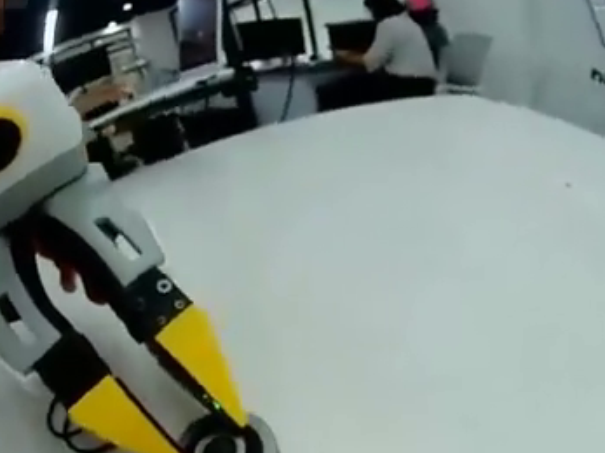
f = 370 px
Tell me the distance from the viewpoint to point (461,305). Answer in a sentence.
Point (461,305) appears at a camera distance of 19.9cm.

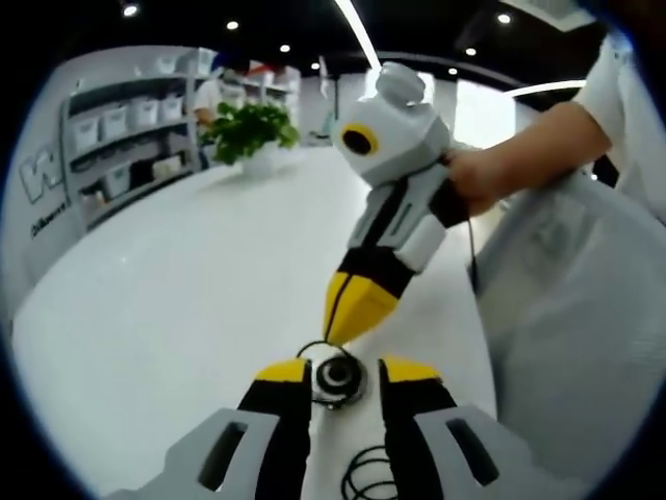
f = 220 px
Tell me the distance from the viewpoint to point (335,204). Answer in a sentence.
Point (335,204) appears at a camera distance of 46.5cm.

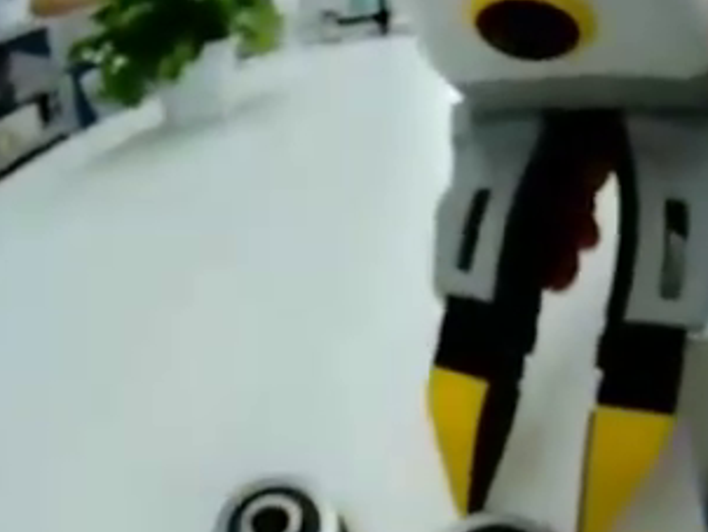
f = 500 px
Tell me the distance from the viewpoint to point (584,303). Answer in a sentence.
Point (584,303) appears at a camera distance of 22.8cm.

